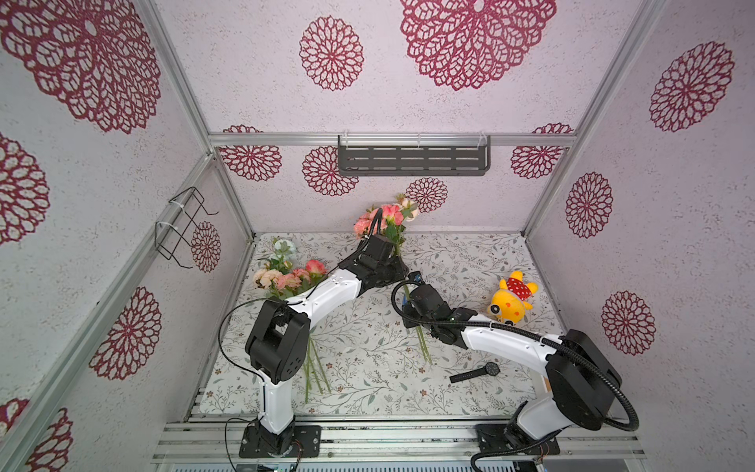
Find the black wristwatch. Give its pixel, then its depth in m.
(492, 368), 0.873 m
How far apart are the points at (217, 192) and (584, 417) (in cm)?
117.7
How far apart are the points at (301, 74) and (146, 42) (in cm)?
37.0
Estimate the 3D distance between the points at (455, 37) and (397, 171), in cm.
37.2
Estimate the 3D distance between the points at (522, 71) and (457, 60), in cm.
18.9
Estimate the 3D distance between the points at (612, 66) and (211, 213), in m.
1.212
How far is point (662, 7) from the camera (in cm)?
68.5
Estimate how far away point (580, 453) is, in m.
0.747
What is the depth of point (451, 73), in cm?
81.9
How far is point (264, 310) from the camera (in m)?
0.515
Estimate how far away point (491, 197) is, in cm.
115.3
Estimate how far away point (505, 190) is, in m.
1.131
